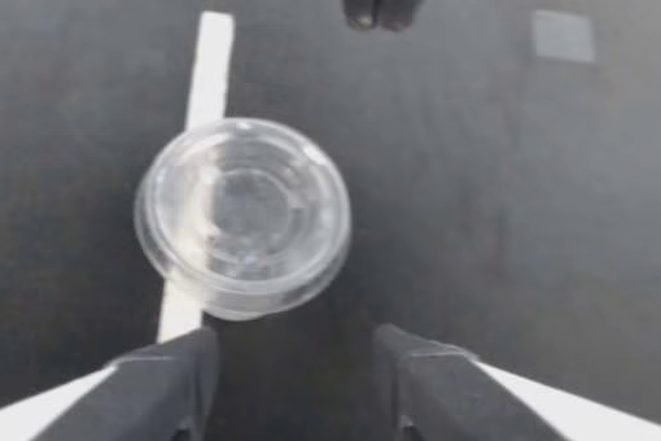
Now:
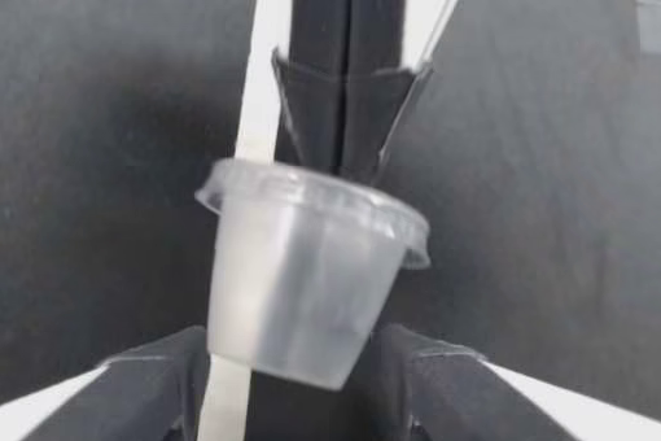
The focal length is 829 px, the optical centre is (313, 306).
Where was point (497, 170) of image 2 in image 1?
[411, 158]
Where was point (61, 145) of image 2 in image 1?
[29, 139]
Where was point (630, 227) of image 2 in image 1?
[526, 205]
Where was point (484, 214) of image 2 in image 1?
[400, 195]
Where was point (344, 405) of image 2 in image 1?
[279, 357]
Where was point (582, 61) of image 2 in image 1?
[486, 64]
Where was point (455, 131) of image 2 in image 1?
[375, 125]
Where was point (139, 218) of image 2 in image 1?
[99, 201]
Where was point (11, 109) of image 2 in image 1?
out of view
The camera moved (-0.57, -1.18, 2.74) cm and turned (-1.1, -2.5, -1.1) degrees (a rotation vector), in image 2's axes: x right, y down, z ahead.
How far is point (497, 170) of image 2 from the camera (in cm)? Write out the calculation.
Same point in image 1: (411, 158)
Lens distortion: small
With the camera's turn undone = (411, 158) rotated by (1.1, 2.5, 1.1) degrees = (451, 143)
Shift in x = 451 - 497 = -46 px
Pixels from centre = 451 - 313 = 138 px
Depth = (focal length * move right - pixels from centre * move ahead) / shift = (829 * (-0.57) - 138 * 2.74) / (-46) = (-472.53 - 378.12) / (-46) = -850.65 / (-46) = 18.5 cm
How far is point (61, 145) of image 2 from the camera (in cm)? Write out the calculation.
Same point in image 1: (29, 139)
Lens distortion: small
With the camera's turn undone = (29, 139) rotated by (1.1, 2.5, 1.1) degrees = (71, 120)
Shift in y = 120 - 145 = -25 px
Pixels from centre = 120 - 306 = -186 px
Depth = (focal length * move down - pixels from centre * move ahead) / shift = (829 * (-1.18) - (-186) * 2.74) / (-25) = (-978.22 - (-509.64)) / (-25) = -468.58 / (-25) = 18.7 cm
